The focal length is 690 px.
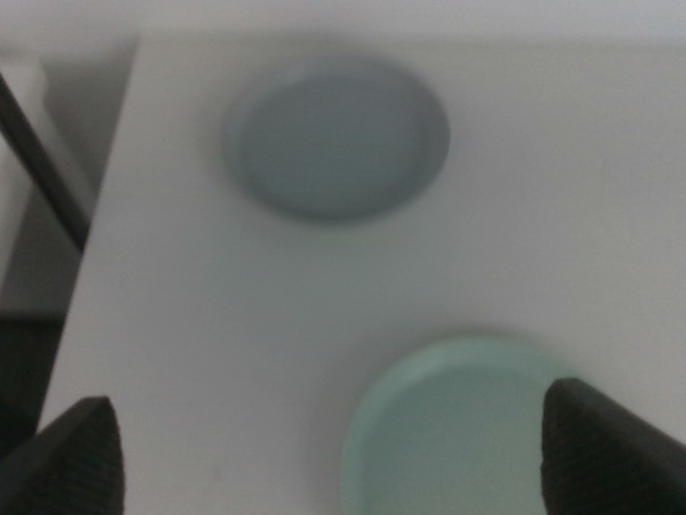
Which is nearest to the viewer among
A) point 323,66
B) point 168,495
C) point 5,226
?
point 168,495

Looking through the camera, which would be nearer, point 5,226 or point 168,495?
point 168,495

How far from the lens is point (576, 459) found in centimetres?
10.5

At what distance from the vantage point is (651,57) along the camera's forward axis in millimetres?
591

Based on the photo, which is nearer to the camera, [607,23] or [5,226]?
[5,226]

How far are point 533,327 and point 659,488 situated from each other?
15.97 inches

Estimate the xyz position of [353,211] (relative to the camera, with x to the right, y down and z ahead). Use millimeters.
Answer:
(8, -35, 525)

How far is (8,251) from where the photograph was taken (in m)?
0.542

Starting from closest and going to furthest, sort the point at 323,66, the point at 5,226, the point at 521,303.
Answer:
the point at 521,303 → the point at 5,226 → the point at 323,66

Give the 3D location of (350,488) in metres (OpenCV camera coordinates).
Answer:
(0.005, 0.142, 0.424)

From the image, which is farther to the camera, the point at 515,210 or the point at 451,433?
the point at 515,210

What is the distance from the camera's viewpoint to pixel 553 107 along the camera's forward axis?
56.7cm

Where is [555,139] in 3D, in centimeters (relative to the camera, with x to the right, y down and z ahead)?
(16.7, -9.3, 55.2)

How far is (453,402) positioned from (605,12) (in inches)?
14.41

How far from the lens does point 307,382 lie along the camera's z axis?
0.464m

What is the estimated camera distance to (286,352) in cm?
47.5

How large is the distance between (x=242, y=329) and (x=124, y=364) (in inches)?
3.29

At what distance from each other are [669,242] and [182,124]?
38.6cm

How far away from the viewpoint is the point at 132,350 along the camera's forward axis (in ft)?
1.565

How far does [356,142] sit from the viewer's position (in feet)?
1.820

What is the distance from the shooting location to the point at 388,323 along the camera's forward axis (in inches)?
19.00

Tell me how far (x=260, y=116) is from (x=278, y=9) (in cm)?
10.5

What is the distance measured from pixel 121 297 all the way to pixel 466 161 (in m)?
0.281
